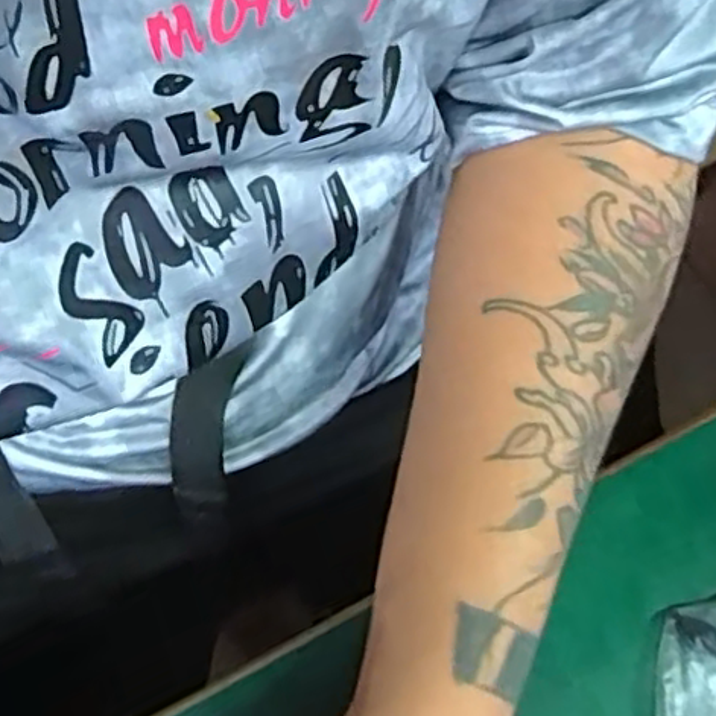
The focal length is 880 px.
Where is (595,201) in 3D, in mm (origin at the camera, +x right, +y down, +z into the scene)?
(84, -57, 313)

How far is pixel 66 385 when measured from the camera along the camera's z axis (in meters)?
0.320

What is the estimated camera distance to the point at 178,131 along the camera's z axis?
9.95 inches

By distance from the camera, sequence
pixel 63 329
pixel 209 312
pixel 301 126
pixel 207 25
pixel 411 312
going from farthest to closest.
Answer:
pixel 411 312
pixel 209 312
pixel 63 329
pixel 301 126
pixel 207 25

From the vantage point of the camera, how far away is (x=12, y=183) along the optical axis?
0.865ft

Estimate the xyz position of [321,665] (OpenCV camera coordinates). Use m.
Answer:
(-0.014, 0.106, 0.328)

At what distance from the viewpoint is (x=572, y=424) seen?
1.006ft

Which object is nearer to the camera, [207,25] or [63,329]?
[207,25]

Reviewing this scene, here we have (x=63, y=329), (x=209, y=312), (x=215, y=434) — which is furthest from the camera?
(x=215, y=434)

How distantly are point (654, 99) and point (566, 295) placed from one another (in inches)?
3.01

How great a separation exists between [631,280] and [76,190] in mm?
195

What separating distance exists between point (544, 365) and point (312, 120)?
11.7cm

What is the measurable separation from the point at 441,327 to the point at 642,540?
0.354 ft

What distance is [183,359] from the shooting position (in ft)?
1.090

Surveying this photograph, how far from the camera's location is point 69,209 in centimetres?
28.1

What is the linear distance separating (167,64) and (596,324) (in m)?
0.173

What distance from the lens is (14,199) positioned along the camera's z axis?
26.7cm

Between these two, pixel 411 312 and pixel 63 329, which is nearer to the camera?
pixel 63 329

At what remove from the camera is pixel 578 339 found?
0.309 metres

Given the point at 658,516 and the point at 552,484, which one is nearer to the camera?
the point at 552,484

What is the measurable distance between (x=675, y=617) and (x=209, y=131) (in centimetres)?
23.4

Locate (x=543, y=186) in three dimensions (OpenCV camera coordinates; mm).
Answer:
(67, -63, 317)

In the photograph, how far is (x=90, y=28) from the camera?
0.704 ft
